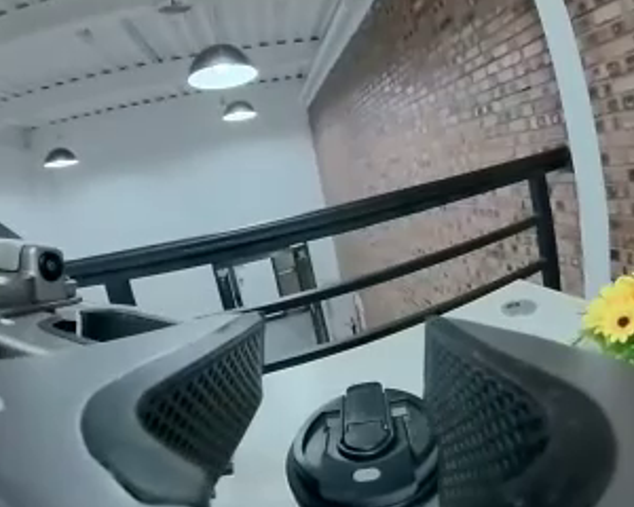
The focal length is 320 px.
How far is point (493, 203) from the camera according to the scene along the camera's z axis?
4.883 ft

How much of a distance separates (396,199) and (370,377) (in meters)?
0.528

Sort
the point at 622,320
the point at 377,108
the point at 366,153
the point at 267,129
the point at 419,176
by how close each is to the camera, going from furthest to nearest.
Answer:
1. the point at 267,129
2. the point at 366,153
3. the point at 377,108
4. the point at 419,176
5. the point at 622,320

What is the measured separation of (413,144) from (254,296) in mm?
4603

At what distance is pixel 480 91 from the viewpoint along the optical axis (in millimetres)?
1285

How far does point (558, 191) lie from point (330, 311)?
4760 mm

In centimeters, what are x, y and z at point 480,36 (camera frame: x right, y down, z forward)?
(76.3, -97.1, 112.8)

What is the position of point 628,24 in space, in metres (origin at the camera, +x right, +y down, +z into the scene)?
(0.926, -0.610, 0.517)

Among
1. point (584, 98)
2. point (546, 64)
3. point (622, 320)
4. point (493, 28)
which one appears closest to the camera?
point (622, 320)

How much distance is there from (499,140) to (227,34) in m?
3.373

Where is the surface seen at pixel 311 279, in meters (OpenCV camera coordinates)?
(-0.101, 0.501, 6.157)

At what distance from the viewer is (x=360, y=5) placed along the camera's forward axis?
82.01 inches

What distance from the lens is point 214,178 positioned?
486.1 centimetres

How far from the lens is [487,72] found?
3.920 feet

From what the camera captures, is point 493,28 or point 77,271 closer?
point 77,271

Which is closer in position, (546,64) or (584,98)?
(584,98)

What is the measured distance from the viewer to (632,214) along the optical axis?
0.777m

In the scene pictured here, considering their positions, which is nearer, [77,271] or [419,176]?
[77,271]

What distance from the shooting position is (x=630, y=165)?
72.5cm

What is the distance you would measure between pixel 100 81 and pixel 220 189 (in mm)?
2357

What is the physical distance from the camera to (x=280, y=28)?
10.414 ft

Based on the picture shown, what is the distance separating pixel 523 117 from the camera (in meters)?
1.103

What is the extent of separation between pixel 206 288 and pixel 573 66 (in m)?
5.396
